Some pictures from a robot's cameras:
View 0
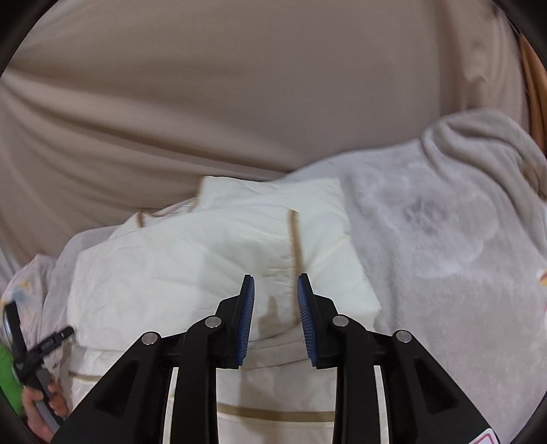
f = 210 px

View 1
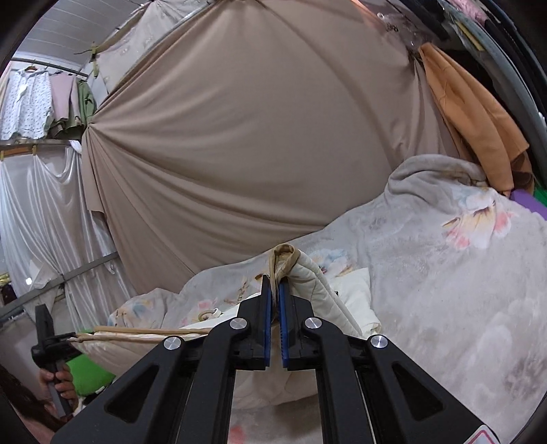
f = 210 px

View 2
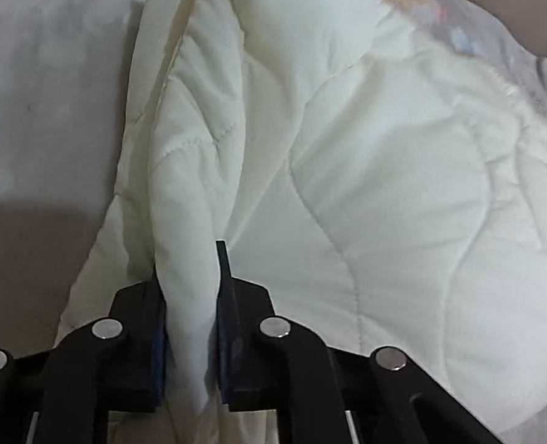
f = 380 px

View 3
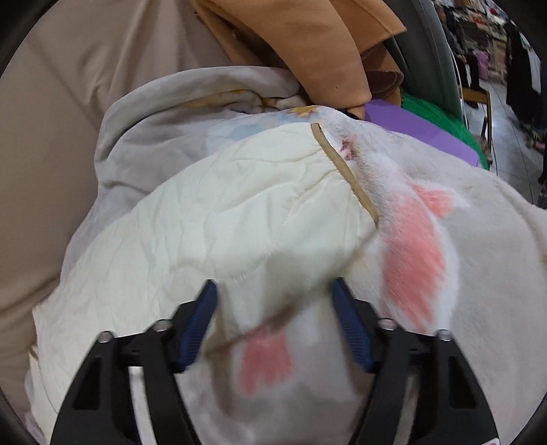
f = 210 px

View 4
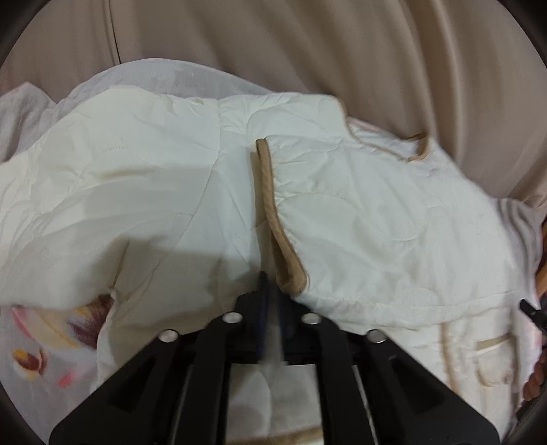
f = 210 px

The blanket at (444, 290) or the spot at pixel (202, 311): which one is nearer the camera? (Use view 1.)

the blanket at (444, 290)

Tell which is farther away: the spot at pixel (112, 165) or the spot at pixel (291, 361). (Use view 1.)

the spot at pixel (112, 165)

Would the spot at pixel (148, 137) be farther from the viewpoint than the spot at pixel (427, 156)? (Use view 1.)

yes

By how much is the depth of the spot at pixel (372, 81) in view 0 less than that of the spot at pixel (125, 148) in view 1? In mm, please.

513 millimeters

